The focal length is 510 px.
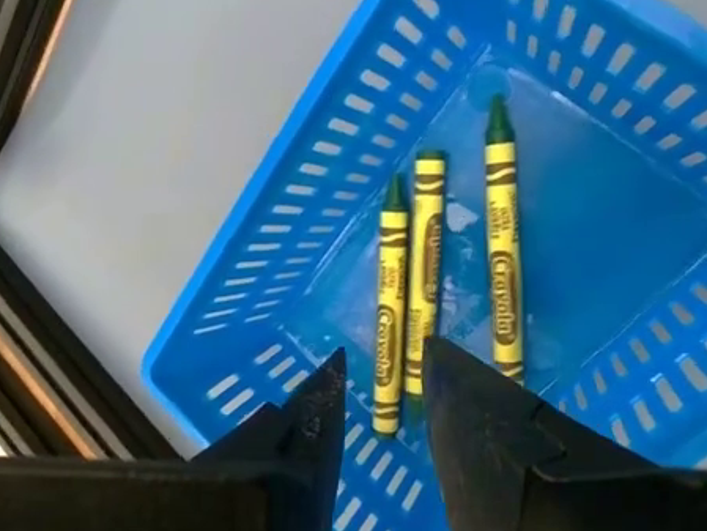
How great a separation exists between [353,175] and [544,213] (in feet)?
0.19

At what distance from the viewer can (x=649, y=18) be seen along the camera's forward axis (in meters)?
0.09

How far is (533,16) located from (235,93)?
0.11 m

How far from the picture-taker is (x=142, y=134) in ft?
0.67

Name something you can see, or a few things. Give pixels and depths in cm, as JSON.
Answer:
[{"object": "blue basket", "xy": [635, 191], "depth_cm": 14.6}]

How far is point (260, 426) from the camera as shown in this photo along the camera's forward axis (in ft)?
0.22

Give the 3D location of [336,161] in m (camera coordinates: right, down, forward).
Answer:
(-0.005, -0.029, 0.144)

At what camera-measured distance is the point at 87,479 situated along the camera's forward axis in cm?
3.4

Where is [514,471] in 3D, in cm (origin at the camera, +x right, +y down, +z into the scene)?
(1.9, 2.5, 6.1)

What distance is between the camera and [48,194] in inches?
9.07

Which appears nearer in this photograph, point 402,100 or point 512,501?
point 512,501

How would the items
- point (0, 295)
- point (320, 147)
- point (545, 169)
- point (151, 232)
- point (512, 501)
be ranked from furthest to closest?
point (0, 295), point (151, 232), point (545, 169), point (320, 147), point (512, 501)

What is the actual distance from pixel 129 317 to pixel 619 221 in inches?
7.70

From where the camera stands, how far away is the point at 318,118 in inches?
4.87

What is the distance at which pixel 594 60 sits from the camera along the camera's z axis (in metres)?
0.12

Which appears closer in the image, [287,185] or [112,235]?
[287,185]

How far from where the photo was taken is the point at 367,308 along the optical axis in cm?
18.1
